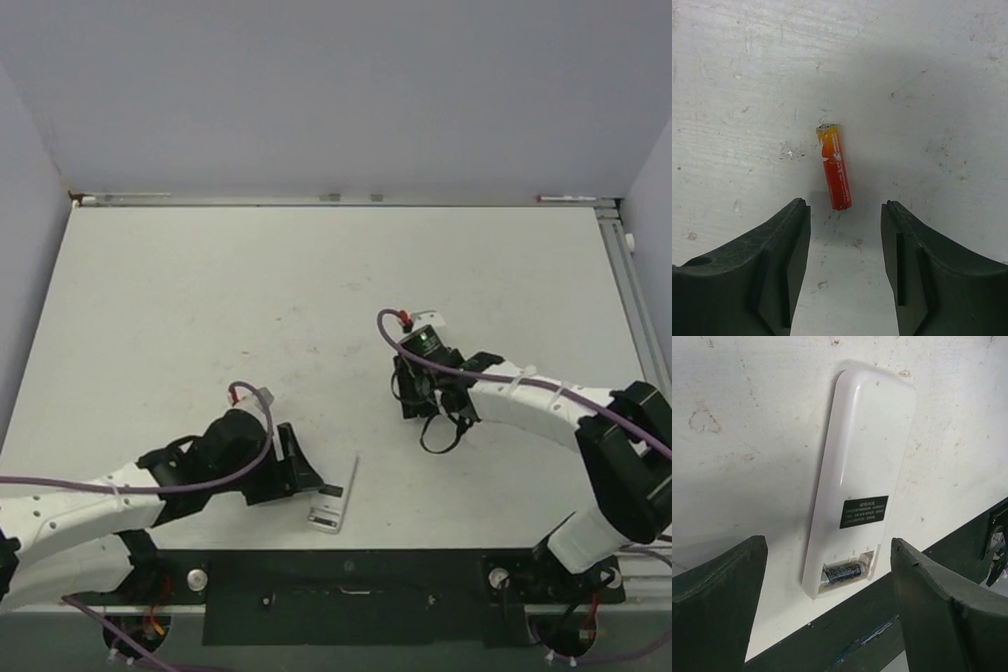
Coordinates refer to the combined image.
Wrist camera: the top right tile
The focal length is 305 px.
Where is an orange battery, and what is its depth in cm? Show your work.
Position in the image: (834, 171)
Edge pixels: (827, 124), (844, 209)
Apparent span = √((844 − 827)² + (209 − 124)²) = 87 px
True span ≈ 4.3 cm
Distance = focal length × true span / apparent span = 305 × 4.3 / 87 = 15.1 cm
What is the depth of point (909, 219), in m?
0.114
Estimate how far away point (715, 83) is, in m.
0.142
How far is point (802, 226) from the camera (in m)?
0.127
